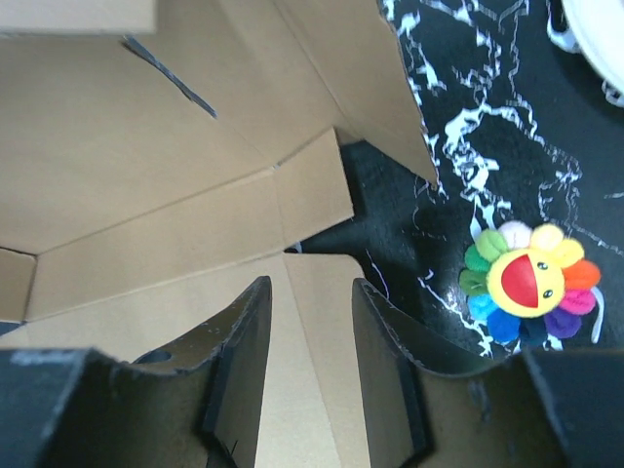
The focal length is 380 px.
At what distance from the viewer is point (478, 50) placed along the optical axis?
24.0 centimetres

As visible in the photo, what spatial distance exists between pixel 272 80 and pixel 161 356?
15.6 centimetres

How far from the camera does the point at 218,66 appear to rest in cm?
17.7

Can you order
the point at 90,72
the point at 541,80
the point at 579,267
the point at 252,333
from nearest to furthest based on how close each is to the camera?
the point at 252,333 → the point at 90,72 → the point at 579,267 → the point at 541,80

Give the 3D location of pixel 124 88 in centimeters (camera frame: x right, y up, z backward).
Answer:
(-9.1, 7.1, -17.9)

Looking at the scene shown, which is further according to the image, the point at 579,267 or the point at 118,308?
the point at 118,308

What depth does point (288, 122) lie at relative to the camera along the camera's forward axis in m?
0.228

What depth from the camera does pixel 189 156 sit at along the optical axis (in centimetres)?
24.4

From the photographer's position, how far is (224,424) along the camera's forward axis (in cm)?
7.2

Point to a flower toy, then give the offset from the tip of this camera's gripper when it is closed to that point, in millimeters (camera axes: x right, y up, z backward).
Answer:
(526,283), offset (121, -6, -65)

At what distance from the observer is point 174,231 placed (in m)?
0.299

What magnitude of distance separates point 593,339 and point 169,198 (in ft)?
0.971

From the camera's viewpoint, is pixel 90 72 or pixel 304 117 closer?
pixel 90 72

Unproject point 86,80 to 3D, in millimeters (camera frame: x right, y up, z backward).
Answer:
(-104, 71, -170)

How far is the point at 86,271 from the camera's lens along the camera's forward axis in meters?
0.325

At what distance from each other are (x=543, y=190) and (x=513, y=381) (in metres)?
0.231

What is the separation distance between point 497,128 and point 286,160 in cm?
13.9

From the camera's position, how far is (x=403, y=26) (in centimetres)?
25.4
